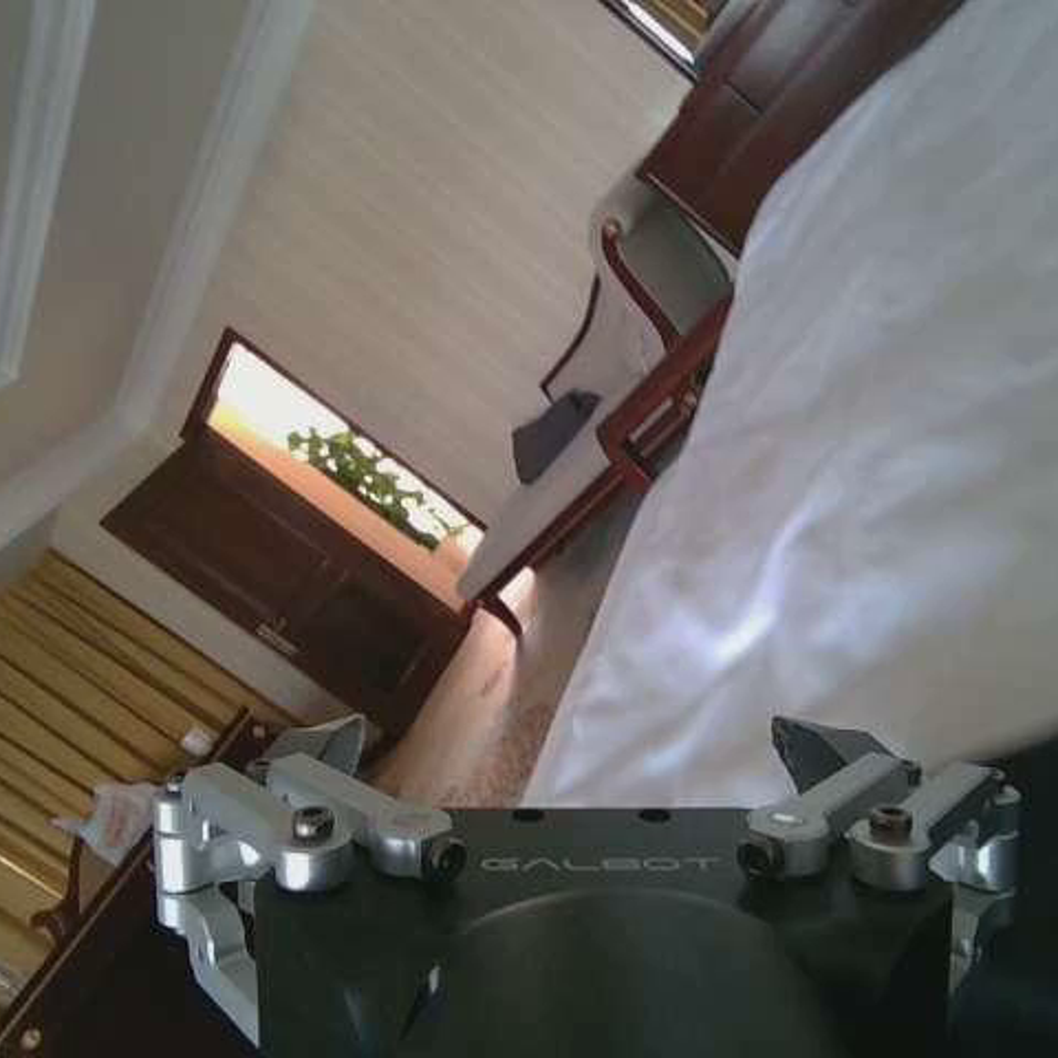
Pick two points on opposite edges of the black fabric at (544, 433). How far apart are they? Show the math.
Physical span ≈ 43.7 cm
Edge pixels: (516, 465), (582, 391)
Span in the image = √((582 − 516)² + (465 − 391)²) = 99 px
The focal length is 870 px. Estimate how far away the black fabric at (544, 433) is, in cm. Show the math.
Depth = focal length × physical span / span in the image = 870 × 43.7 / 99 = 384.0 cm
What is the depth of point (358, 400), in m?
4.380
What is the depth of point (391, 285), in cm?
393.6
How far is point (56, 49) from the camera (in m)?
2.653
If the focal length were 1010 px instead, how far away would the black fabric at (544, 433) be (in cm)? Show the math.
Depth = focal length × physical span / span in the image = 1010 × 43.7 / 99 = 445.8 cm
